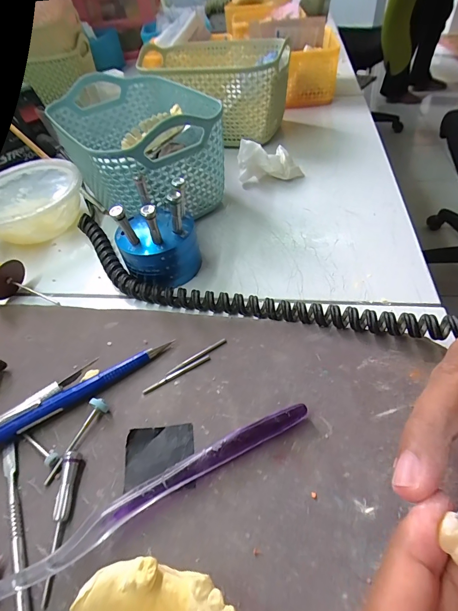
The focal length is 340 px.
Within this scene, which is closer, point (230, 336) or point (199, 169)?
point (230, 336)

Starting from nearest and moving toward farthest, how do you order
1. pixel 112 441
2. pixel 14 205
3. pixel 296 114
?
1. pixel 112 441
2. pixel 14 205
3. pixel 296 114

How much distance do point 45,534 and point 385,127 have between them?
2378 mm

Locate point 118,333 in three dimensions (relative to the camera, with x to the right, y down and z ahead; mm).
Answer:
(-75, 19, 231)

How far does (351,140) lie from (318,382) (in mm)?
330

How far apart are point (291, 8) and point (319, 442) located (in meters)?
0.724

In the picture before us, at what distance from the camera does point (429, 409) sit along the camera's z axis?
11.9cm

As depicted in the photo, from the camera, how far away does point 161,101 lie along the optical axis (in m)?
0.359

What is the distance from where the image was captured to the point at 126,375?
0.684 feet

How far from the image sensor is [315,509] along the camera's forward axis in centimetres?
15.2

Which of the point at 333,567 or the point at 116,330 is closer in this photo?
the point at 333,567

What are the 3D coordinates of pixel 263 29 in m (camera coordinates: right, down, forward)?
(0.051, -0.406, 0.501)

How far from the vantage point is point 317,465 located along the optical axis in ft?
0.540

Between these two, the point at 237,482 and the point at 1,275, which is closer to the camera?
the point at 237,482

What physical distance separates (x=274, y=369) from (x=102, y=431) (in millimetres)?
103

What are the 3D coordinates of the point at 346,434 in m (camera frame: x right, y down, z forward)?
(0.060, 0.066, 0.173)

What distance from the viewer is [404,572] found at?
0.306 feet

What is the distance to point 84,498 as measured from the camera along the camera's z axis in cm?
16.5

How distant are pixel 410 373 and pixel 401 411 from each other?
1.01 inches

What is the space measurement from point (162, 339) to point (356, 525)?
145 millimetres

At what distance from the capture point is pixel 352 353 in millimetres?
203

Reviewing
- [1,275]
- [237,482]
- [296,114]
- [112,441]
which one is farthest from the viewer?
[296,114]

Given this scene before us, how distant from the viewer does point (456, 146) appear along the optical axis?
92.1 centimetres
